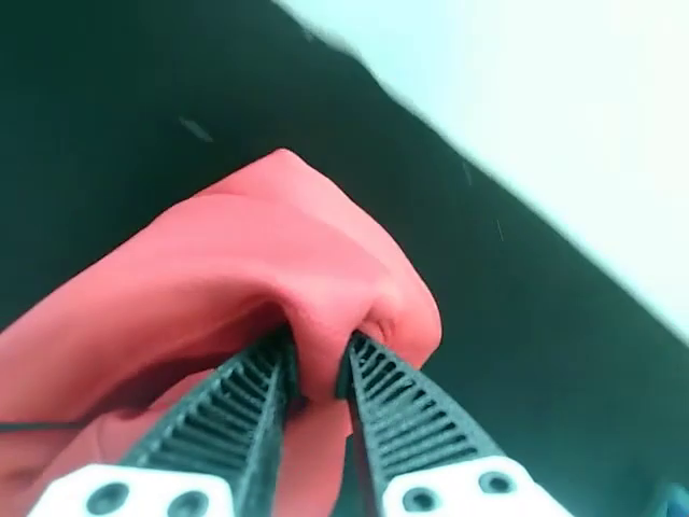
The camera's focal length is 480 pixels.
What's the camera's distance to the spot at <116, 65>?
I'd say 33.3 centimeters.

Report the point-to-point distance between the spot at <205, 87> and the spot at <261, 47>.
~5.4 centimeters

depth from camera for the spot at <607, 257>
It's roughly 40.0 centimeters from the lens.

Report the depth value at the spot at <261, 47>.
Roughly 36.3 centimeters.

